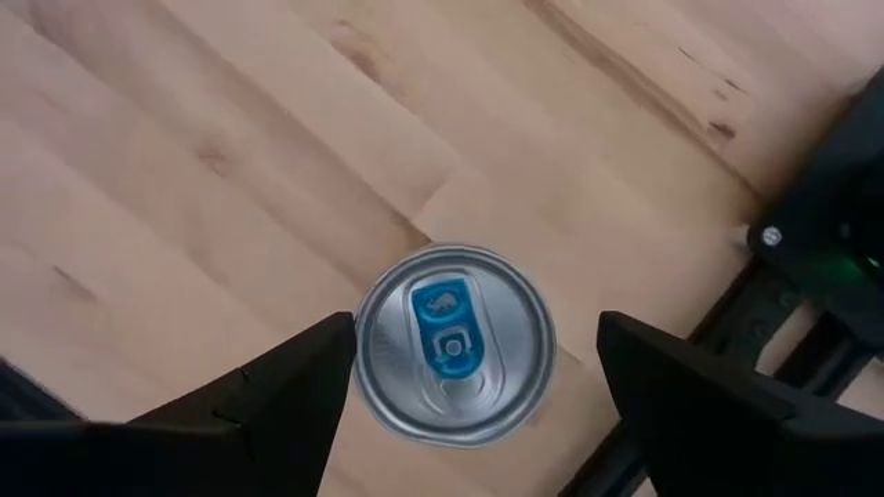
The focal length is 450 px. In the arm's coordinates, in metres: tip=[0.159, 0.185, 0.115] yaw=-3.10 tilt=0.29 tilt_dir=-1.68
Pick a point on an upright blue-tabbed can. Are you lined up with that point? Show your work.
Upright blue-tabbed can: at (456, 343)
Where the gripper would land: (481, 326)
Error right in the image ≈ -0.006 m
Error up in the image ≈ -0.004 m
Image right, in the arm's axes = (cos(yaw), sin(yaw)) = (cos(-3.10), sin(-3.10)) = (-0.999, -0.042)
Image up, in the arm's axes = (-sin(yaw), cos(yaw)) = (0.042, -0.999)
Move = error right × image right + error up × image up = -0.006 × (-0.999, -0.042) + (-0.004) × (0.042, -0.999) = (0.006, 0.004) m
Target = tip + move = (0.159, 0.185) + (0.006, 0.004) = (0.165, 0.189) m
Distance to move = √(0.006² + 0.004²) = 0.007 m
Lined up (within 0.02 m)? 0.007 < 0.02, so yes
